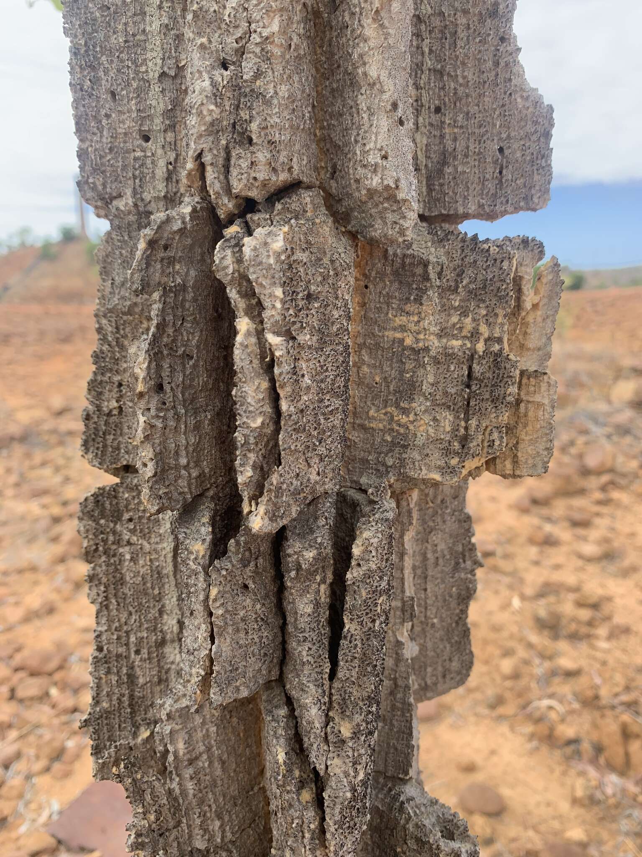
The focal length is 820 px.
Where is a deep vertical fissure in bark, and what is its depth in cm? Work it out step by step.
Position in the image: (340, 578)
Edges: (331, 682), (343, 495)
Size in the image = √((343 - 331)² + (682 - 495)²) = 187 px
Actual size ≈ 6.3 cm
Distance from the camera = focal length · actual size / size in the image = 820 · 6.3 / 187 = 27.6 cm
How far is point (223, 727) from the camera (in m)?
0.289
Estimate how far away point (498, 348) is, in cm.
28.2
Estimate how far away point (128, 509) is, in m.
0.300
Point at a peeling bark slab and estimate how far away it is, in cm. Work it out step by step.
Position in the image: (296, 352)
Edges: (283, 524), (299, 190)
Size in the image = √((299 - 283)² + (524 - 190)²) = 334 px
Actual size ≈ 9.9 cm
Distance from the camera = focal length · actual size / size in the image = 820 · 9.9 / 334 = 24.3 cm
